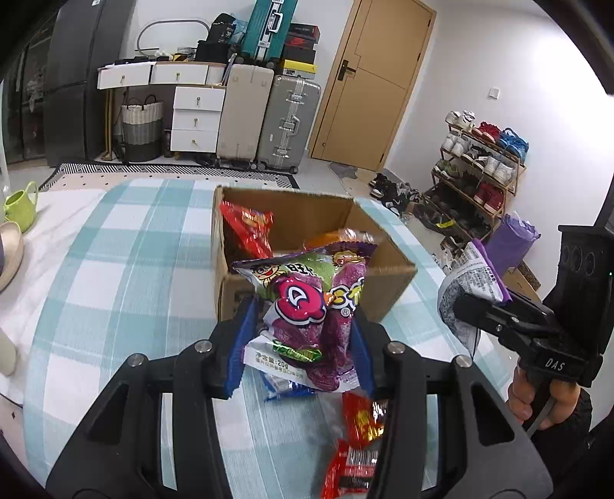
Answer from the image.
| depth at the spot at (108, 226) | 356 mm |
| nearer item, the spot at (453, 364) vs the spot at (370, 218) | the spot at (453, 364) |
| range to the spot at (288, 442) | 187 mm |
